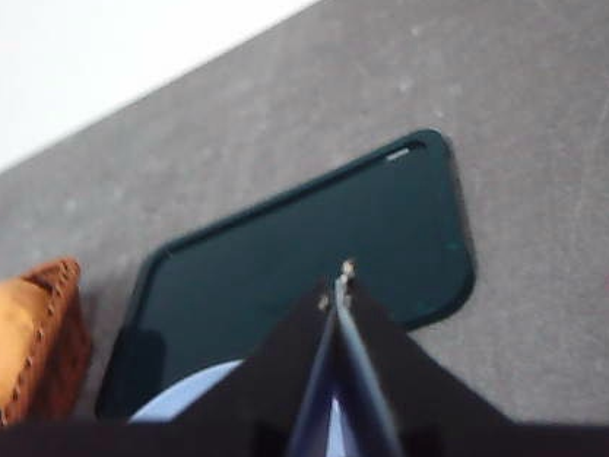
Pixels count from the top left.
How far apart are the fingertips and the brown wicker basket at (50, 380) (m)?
0.369 meters
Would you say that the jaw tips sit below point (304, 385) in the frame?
no
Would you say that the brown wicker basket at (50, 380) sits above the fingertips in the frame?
no
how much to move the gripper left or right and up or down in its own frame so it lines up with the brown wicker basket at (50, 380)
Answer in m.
left 0.184 meters, down 0.209 meters
